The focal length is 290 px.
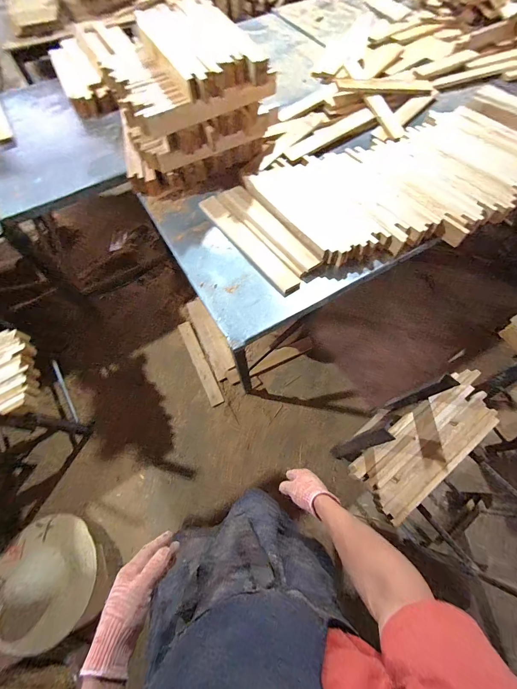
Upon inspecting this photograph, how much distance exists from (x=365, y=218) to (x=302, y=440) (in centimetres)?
99.5

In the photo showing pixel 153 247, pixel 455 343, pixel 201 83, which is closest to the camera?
pixel 201 83

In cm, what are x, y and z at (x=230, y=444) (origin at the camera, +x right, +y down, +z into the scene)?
(-13.6, 48.0, 139.2)

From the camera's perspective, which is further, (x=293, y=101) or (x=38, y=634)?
(x=293, y=101)

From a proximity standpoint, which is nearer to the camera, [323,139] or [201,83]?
[201,83]

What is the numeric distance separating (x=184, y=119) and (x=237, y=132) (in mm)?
211

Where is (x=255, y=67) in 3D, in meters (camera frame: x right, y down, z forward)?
(-0.009, -0.899, 0.943)

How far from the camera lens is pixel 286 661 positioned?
254 mm

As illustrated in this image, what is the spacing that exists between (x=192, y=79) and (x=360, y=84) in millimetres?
937

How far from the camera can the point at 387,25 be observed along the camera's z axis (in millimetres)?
1604

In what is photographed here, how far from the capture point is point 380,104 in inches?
52.44

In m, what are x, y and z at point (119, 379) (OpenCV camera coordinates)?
(-0.712, 0.181, 1.492)

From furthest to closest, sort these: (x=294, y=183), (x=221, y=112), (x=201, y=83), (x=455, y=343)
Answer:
(x=455, y=343) > (x=294, y=183) > (x=221, y=112) > (x=201, y=83)

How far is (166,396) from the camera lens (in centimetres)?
147.5

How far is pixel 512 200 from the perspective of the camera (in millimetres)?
1044

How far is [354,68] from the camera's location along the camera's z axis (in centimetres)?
143.8

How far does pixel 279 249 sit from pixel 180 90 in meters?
0.606

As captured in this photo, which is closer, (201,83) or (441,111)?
(201,83)

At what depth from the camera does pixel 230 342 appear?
0.905m

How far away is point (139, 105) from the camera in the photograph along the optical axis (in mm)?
941

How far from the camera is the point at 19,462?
132.2 centimetres

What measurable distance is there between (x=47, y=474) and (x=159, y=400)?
57.2 cm

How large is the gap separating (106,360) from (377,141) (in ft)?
5.395
